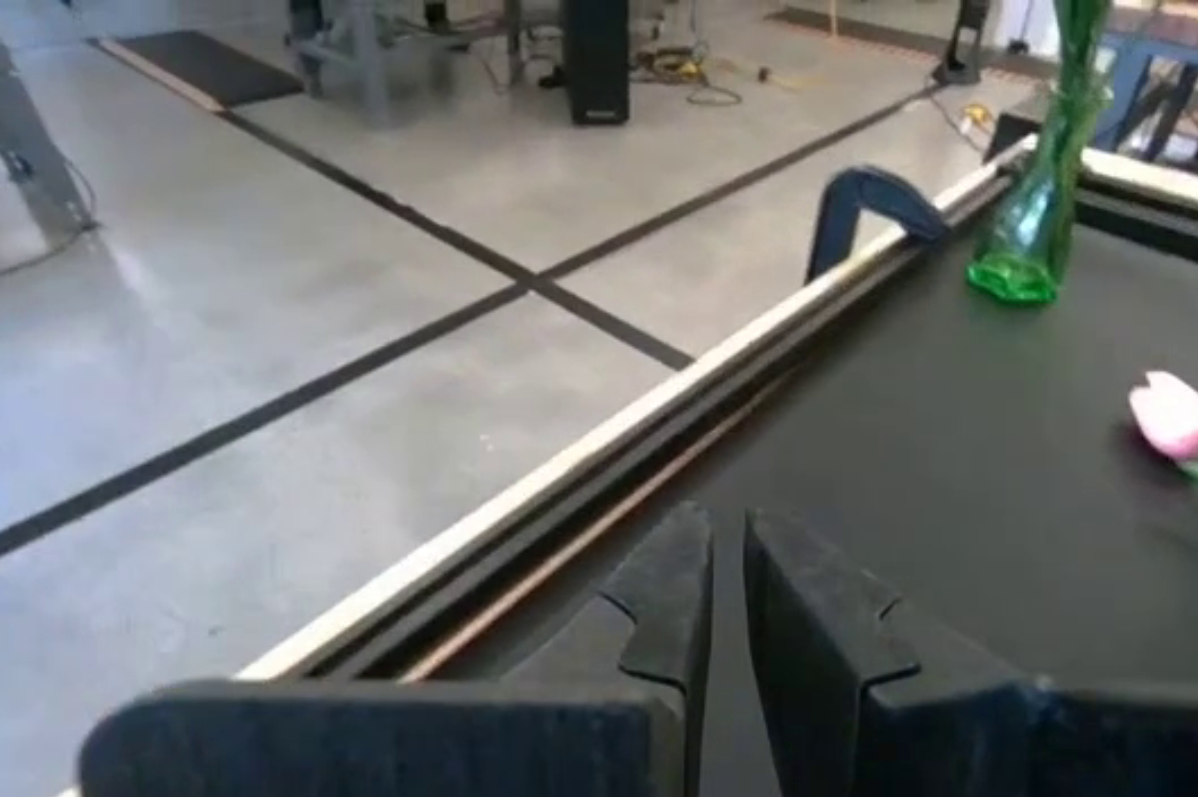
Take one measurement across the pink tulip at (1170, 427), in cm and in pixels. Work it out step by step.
Real span: about 3.6 cm
Edge pixels: (1155, 449), (1197, 390)
Span in the image = sqrt((1197 - 1155)^2 + (449 - 390)^2) = 72 px
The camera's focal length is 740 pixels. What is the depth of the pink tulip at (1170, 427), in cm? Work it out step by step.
Depth = focal length * real span / span in the image = 740 * 3.6 / 72 = 37.0 cm
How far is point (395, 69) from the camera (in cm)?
372.5
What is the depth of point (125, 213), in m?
2.437
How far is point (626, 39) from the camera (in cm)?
307.7
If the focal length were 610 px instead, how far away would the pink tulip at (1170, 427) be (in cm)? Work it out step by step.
Depth = focal length * real span / span in the image = 610 * 3.6 / 72 = 30.5 cm
